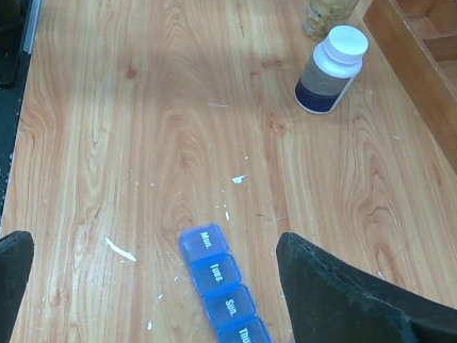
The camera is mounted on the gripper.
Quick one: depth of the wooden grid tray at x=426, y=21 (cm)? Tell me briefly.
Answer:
54.0 centimetres or so.
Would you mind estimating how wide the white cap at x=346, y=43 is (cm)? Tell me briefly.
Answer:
Probably around 3.9 centimetres.
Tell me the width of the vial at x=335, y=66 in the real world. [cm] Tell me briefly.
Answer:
4.7 centimetres or so.
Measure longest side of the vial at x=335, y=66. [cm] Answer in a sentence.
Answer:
That's around 9.4 centimetres.
